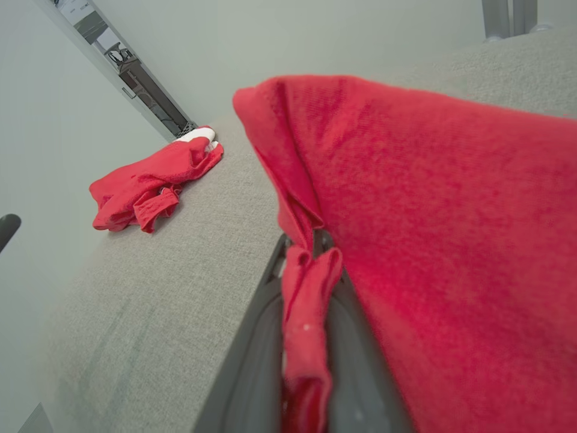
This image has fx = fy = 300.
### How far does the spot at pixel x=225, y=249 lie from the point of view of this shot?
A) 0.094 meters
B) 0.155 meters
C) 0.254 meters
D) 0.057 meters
C

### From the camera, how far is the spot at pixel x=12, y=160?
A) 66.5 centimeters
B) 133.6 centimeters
A

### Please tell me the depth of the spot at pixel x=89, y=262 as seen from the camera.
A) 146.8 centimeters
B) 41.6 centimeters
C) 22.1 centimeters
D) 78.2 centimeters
B

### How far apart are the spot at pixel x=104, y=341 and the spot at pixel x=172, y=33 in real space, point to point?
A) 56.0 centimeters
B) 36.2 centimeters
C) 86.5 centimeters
C

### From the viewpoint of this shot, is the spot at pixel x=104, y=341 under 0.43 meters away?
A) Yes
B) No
A

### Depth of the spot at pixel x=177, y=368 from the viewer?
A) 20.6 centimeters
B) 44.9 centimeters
A

